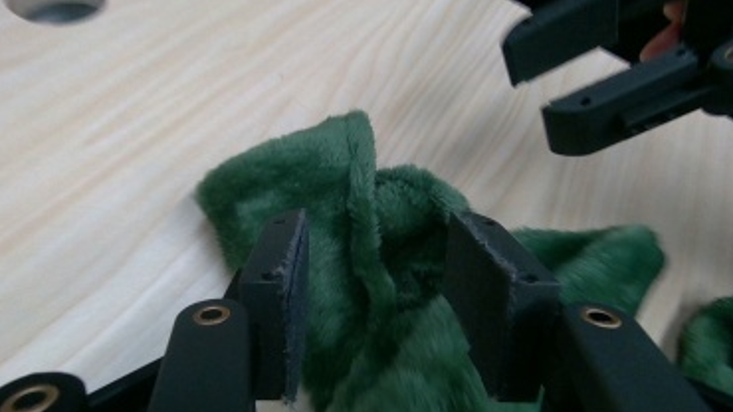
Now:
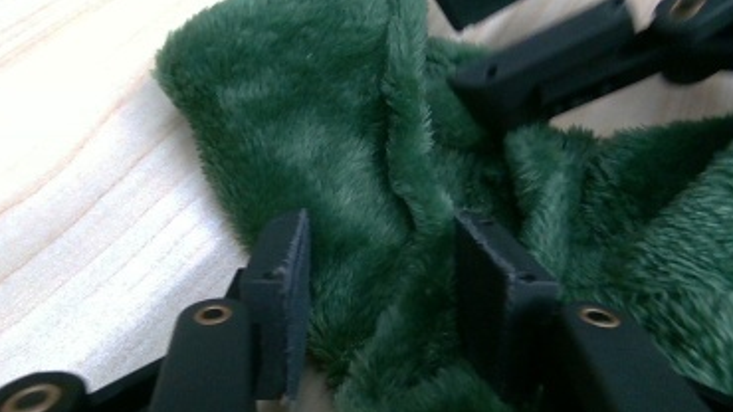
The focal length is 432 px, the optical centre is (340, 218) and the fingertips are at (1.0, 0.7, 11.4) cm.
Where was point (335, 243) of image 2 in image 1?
[319, 307]
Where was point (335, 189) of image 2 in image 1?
[316, 271]
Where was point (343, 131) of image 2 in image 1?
[321, 233]
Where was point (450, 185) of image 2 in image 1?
[391, 273]
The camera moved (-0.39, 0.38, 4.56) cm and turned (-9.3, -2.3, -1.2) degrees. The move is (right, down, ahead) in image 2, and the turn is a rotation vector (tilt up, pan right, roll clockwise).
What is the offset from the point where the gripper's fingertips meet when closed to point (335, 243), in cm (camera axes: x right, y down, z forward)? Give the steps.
Match in image 1: (319, 307)
Lens distortion: small
Without the rotation = (319, 307) rotated by (9.3, 2.3, 1.2) degrees = (336, 235)
Disparity in y = 235 - 243 = -8 px, too small to triangulate
Estimated depth ≈ 9.6 cm
Right of the camera = (x - centre x) * depth / focal length = (335 - 340) * 9.6 / 432 = -0.1 cm
Down from the camera = (y - centre y) * depth / focal length = (243 - 218) * 9.6 / 432 = 0.6 cm
From the fingertips = (right, down, depth) - fingertips = (-0.1, 0.6, 9.6) - (1.0, 0.7, 11.4) = (-1.1, -0.1, -1.8) cm
Would closing now pinch that exact spot? yes
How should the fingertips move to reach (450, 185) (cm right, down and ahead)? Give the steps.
Match in image 1: (391, 273)
Lens distortion: small
Without the rotation = (391, 273) rotated by (9.3, 2.3, 1.2) degrees = (408, 204)
Disparity in x = 408 - 450 = -42 px
Pixels from centre = 408 - 340 = 68 px
Depth = (focal length * move right - pixels from centre * move ahead) / disparity = (432 * (-0.39) - 68 * 4.56) / (-42) = (-168.48 - 310.08) / (-42) = -478.56 / (-42) = 11.4 cm
Right of the camera = (x - centre x) * depth / focal length = (450 - 340) * 11.4 / 432 = 2.9 cm
Down from the camera = (y - centre y) * depth / focal length = (185 - 218) * 11.4 / 432 = -0.9 cm
From the fingertips = (right, down, depth) - fingertips = (2.9, -0.9, 11.4) - (1.0, 0.7, 11.4) = (1.9, -1.6, 0.0) cm
Would closing now pinch that exact spot? maybe
